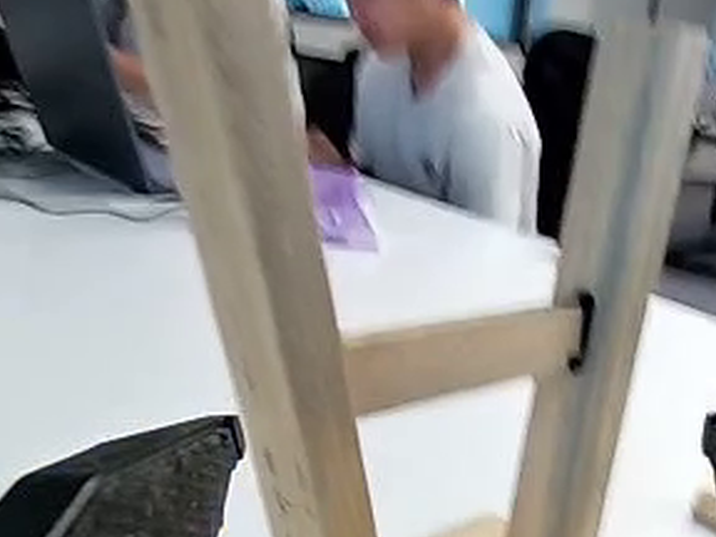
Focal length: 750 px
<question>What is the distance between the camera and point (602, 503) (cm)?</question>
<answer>26.4 cm</answer>
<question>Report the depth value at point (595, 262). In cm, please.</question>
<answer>25.4 cm</answer>
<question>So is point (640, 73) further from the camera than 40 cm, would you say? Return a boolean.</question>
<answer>false</answer>
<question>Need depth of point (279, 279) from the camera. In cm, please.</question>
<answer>17.6 cm</answer>
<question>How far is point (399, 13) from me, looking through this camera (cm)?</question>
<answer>104.6 cm</answer>
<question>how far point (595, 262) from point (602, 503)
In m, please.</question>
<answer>0.091 m</answer>
